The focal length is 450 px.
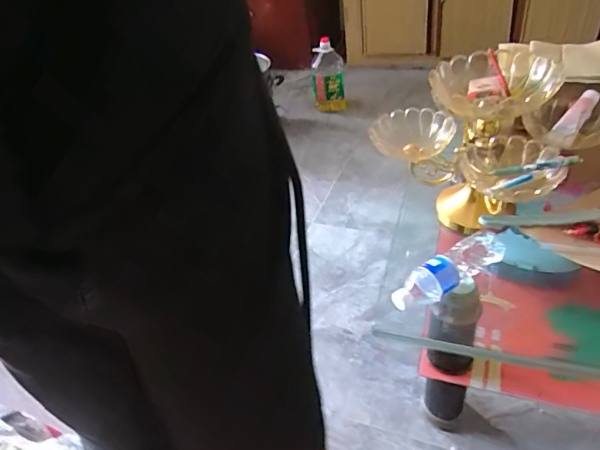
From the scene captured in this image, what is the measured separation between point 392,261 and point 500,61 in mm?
724

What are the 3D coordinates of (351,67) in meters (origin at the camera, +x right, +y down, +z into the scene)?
(0.279, -0.850, 2.460)

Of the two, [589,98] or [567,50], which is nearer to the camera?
[589,98]

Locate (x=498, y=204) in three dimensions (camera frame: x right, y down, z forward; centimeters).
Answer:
(33.9, -3.5, 77.8)

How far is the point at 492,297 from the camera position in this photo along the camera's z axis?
1.015 metres

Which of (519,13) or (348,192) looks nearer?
(348,192)

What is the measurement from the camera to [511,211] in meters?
0.789

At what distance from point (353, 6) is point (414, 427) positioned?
2076 mm

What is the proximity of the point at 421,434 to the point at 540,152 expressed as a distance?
672 mm

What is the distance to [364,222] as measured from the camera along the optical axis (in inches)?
62.93

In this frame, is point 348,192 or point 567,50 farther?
point 348,192

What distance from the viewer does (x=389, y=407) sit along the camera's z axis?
108.1cm

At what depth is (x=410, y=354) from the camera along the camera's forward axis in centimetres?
116.3

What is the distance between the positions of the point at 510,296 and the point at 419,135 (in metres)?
0.424

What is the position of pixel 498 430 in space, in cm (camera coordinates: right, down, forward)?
(44.2, 45.5, 100.9)

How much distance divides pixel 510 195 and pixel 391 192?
3.158ft

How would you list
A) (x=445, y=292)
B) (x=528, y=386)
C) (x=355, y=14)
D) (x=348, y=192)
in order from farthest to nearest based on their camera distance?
(x=355, y=14) → (x=348, y=192) → (x=528, y=386) → (x=445, y=292)

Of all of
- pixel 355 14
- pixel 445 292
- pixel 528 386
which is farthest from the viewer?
pixel 355 14

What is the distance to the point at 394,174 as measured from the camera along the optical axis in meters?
1.644

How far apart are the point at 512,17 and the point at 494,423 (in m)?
2.282

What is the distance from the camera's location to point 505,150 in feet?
2.641

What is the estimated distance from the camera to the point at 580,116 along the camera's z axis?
2.611ft

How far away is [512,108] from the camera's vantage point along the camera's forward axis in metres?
0.714
